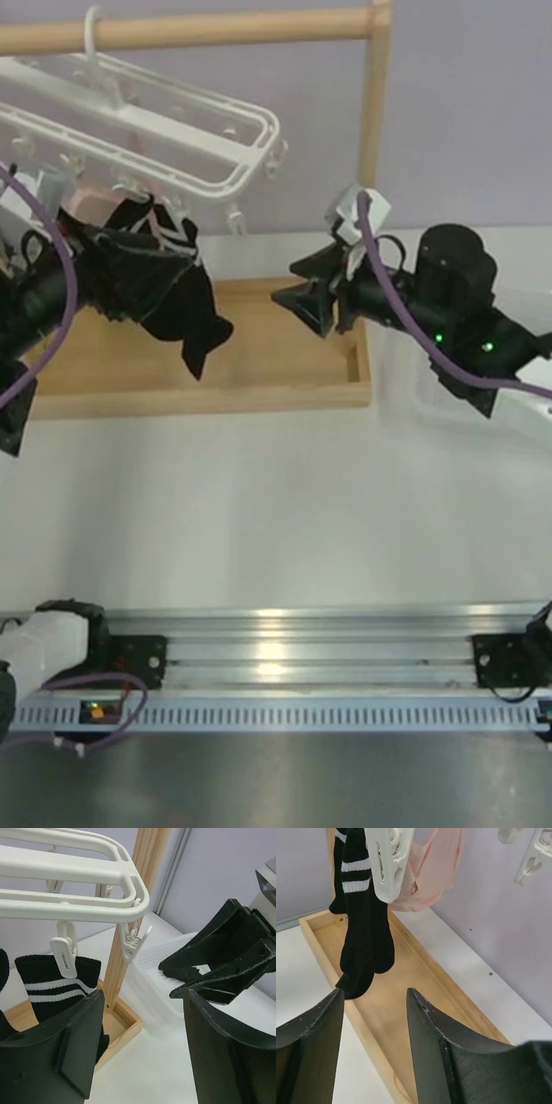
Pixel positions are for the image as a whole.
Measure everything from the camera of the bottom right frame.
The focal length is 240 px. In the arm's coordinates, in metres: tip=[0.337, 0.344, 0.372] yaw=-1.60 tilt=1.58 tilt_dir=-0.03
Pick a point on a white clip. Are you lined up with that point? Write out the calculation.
White clip: pixel (390, 850)
Where the gripper would land if it went straight down: (357, 1103)
Error right in the image ≈ 0.003 m
Error up in the image ≈ 0.051 m
Image right, in the arm's axes = (cos(yaw), sin(yaw)) = (cos(-1.60), sin(-1.60)) = (-0.029, -1.000)
Image up, in the arm's axes = (-sin(yaw), cos(yaw)) = (1.000, -0.029)
Move = error right × image right + error up × image up = 0.003 × (-0.029, -1.000) + 0.051 × (1.000, -0.029) = (0.051, -0.004) m
Target = tip + move = (0.337, 0.344) + (0.051, -0.004) = (0.388, 0.340) m
Length of the move = √(0.051² + (-0.004)²) = 0.051 m
Lined up (within 0.02 m)? 0.051 ≥ 0.02, so no
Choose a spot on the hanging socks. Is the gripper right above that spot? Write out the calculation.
Hanging socks: pixel (366, 929)
Where the gripper would land if it went straight down: (357, 1103)
Error right in the image ≈ -0.007 m, after correcting for the viewing angle (in raw pixels, the point is right of the landing spot)
Error up in the image ≈ 0.090 m
Image right, in the arm's axes = (cos(yaw), sin(yaw)) = (cos(-1.60), sin(-1.60)) = (-0.029, -1.000)
Image up, in the arm's axes = (-sin(yaw), cos(yaw)) = (1.000, -0.029)
Move = error right × image right + error up × image up = -0.007 × (-0.029, -1.000) + 0.090 × (1.000, -0.029) = (0.090, 0.004) m
Target = tip + move = (0.337, 0.344) + (0.090, 0.004) = (0.427, 0.348) m
Length of the move = √(0.090² + 0.004²) = 0.090 m
Lined up (within 0.02 m)? 0.090 ≥ 0.02, so no
